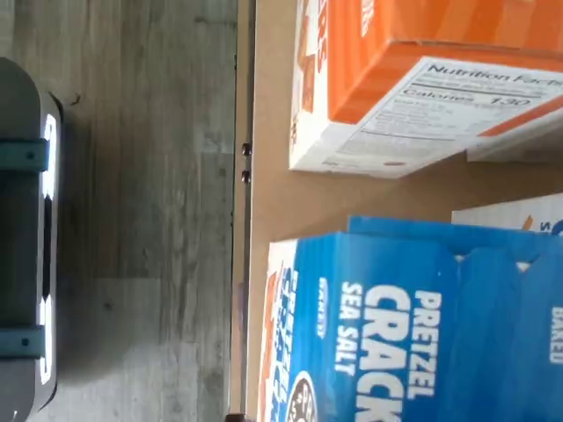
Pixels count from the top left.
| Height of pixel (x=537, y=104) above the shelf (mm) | 176 |
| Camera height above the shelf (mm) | 337 |
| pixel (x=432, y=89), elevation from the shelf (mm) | 180 |
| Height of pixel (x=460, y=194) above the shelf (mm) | 0 |
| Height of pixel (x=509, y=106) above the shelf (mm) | 171 |
